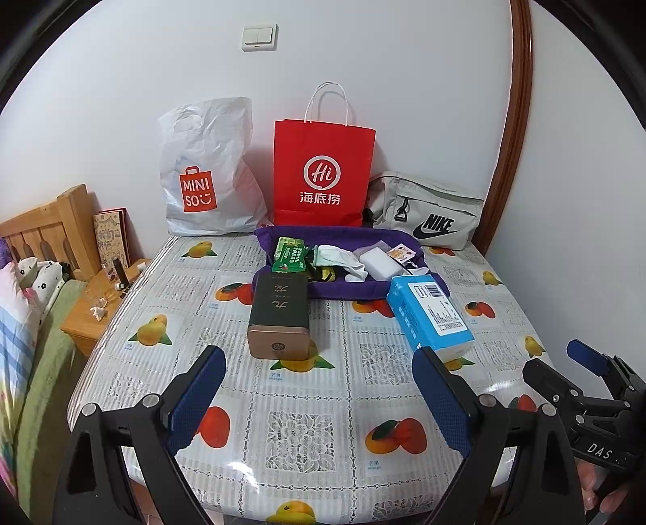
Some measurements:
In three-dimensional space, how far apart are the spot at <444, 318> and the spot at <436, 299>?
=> 4.0 centimeters
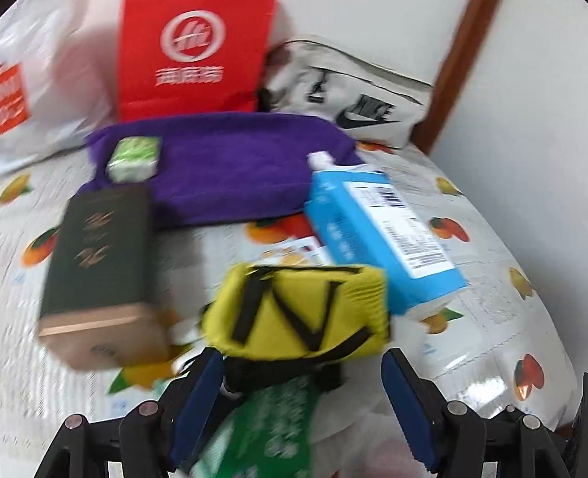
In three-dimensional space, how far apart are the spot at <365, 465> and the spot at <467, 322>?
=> 19.4 centimeters
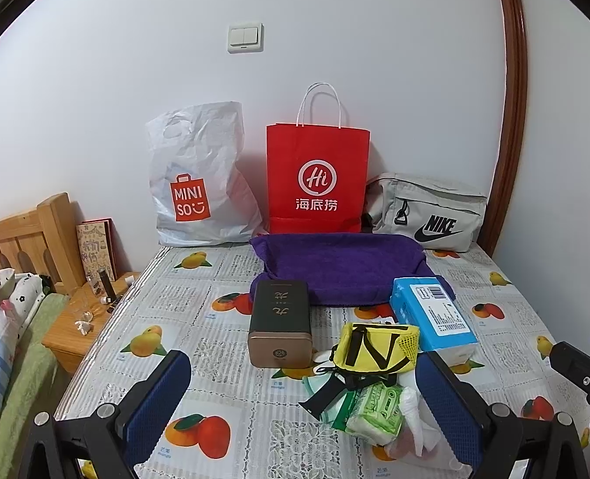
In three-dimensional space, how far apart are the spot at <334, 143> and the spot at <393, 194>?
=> 19.4 centimeters
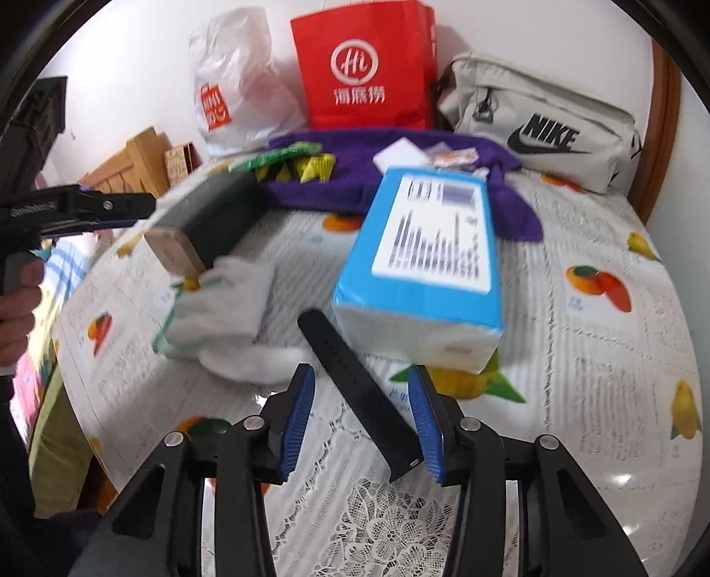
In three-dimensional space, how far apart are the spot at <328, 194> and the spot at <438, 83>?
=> 35.4 centimeters
